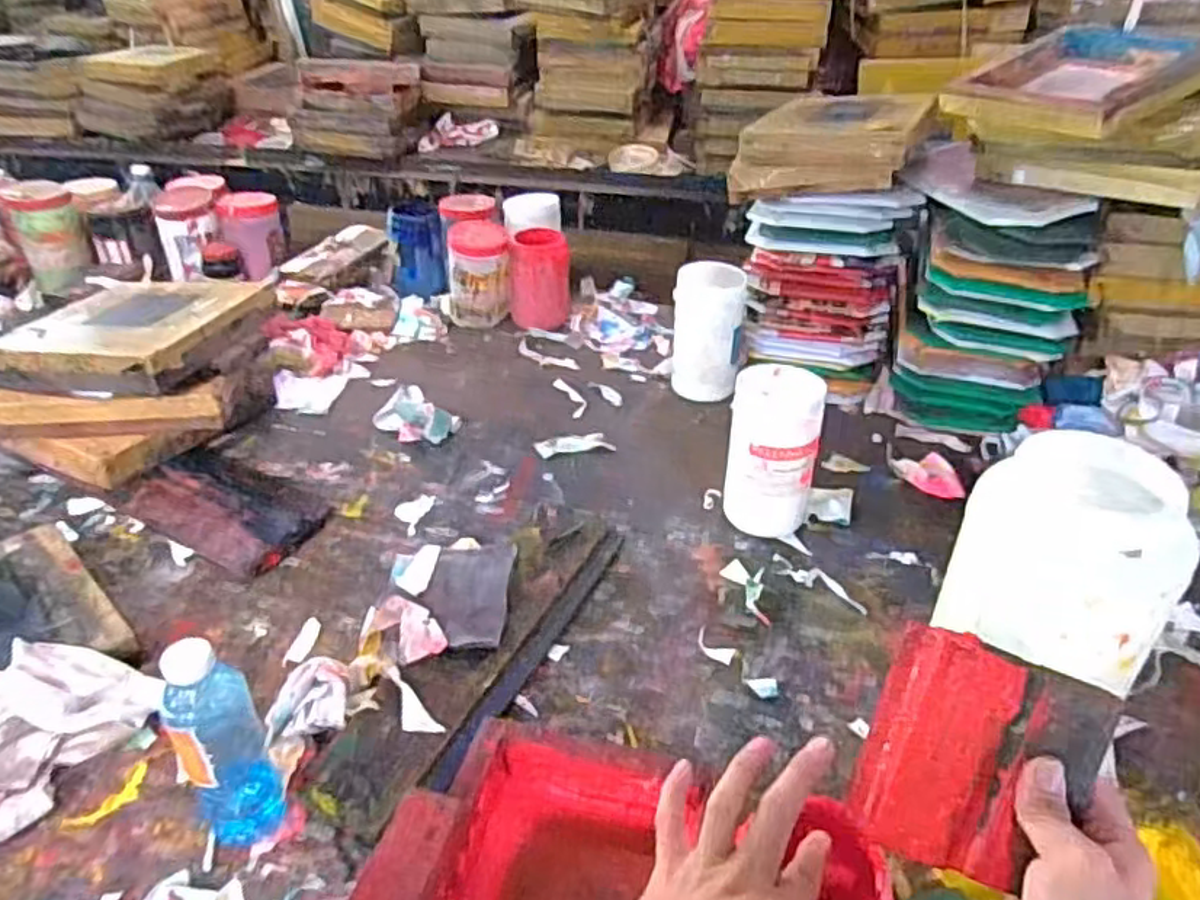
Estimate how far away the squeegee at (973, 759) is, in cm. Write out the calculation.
Opposite edges: (871, 721), (1089, 804)
True size ≈ 12.1 cm
Apparent size = √((1089 − 871)² + (804 − 721)²) = 233 px
Focal length ≈ 820 px
Depth = focal length × true size / apparent size = 820 × 12.1 / 233 = 42.6 cm
